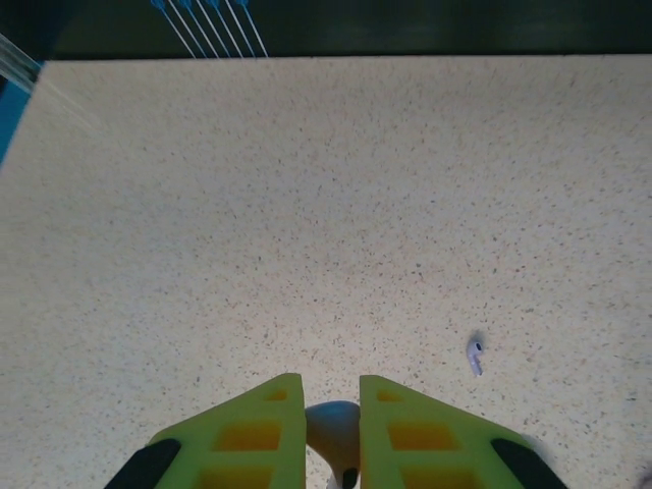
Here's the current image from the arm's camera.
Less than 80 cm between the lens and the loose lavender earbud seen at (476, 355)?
Yep
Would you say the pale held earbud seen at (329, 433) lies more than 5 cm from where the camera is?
Yep
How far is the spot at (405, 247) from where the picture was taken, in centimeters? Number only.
40.8
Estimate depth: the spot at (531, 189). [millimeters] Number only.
396
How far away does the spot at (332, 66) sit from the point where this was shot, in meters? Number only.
0.494
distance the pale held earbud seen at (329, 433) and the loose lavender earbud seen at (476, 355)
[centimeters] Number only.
30.3
